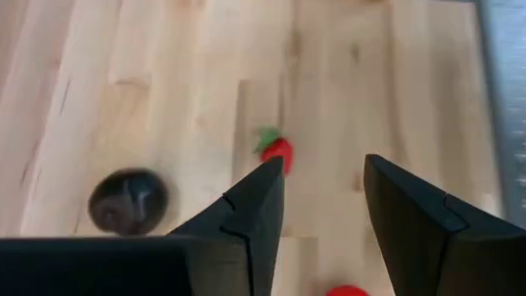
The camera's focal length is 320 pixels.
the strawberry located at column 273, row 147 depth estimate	12 inches
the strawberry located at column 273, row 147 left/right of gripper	left
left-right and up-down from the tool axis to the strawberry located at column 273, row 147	1 inch to the left, then 3 inches down
